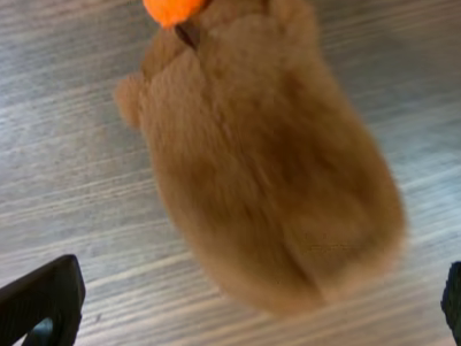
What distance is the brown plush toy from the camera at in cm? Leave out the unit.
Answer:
9.8
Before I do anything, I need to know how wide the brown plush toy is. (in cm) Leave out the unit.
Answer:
6.5
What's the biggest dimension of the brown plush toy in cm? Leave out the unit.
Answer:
9.6
